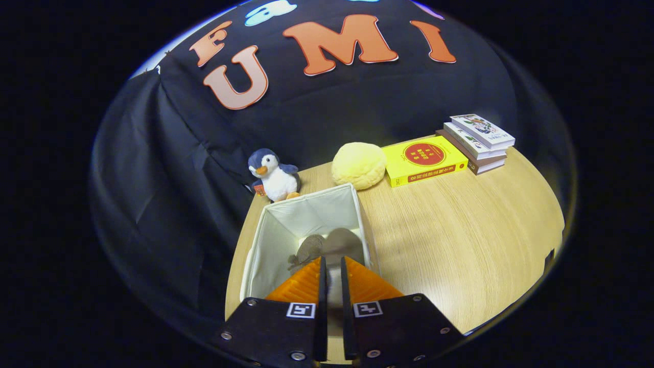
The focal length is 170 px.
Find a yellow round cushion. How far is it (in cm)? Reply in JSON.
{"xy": [358, 164], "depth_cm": 43.2}
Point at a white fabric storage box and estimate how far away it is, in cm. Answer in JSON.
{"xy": [276, 240], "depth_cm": 32.9}
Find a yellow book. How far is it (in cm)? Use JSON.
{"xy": [424, 161], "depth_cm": 45.1}
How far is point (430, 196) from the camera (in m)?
0.397
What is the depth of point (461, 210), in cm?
32.4
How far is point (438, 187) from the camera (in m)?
0.408
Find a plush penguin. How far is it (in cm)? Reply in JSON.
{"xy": [273, 176], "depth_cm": 52.1}
